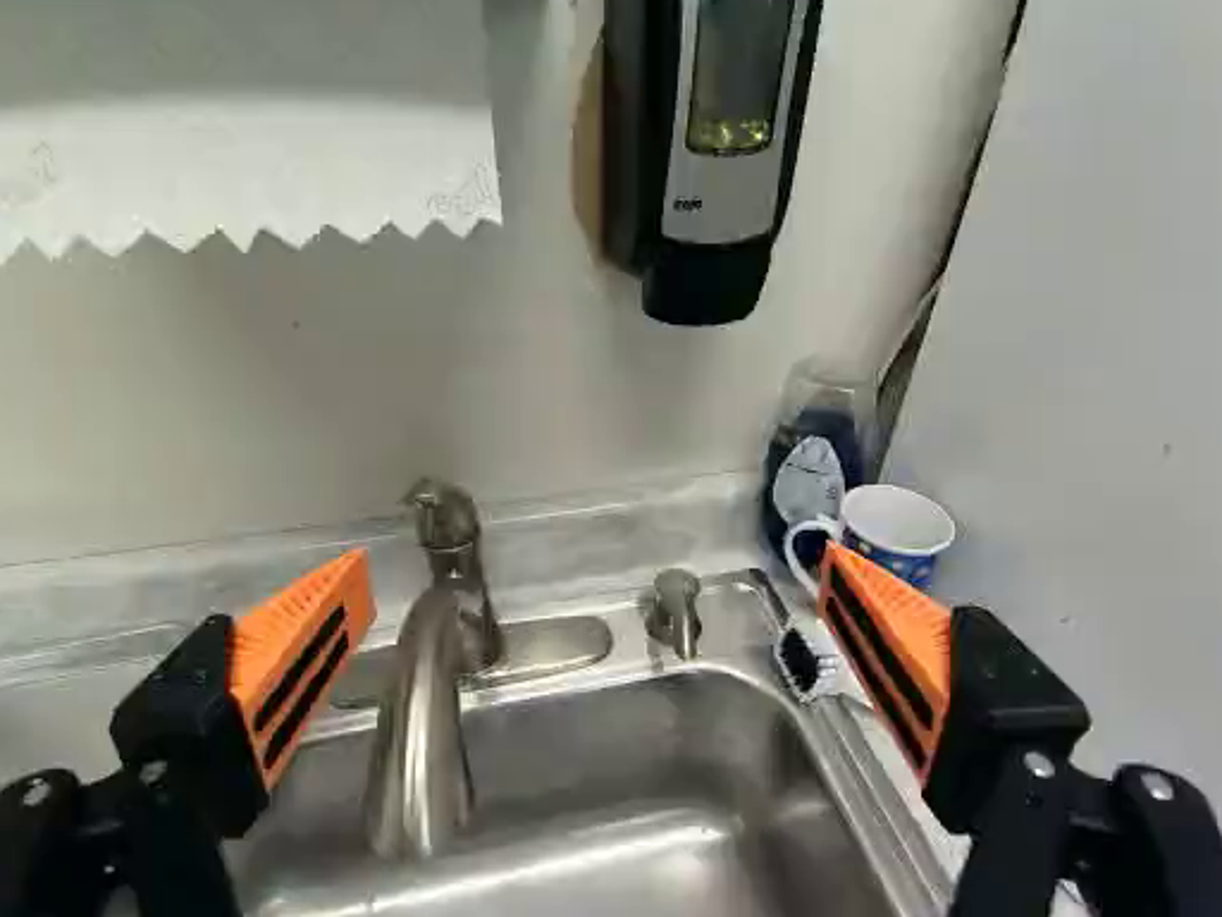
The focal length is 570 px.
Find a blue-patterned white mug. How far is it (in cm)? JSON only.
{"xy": [893, 526], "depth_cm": 47.8}
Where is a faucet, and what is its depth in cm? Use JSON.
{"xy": [449, 638], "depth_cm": 32.2}
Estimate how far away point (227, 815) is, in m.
0.112
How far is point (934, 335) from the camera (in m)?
0.487
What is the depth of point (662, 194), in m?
0.361
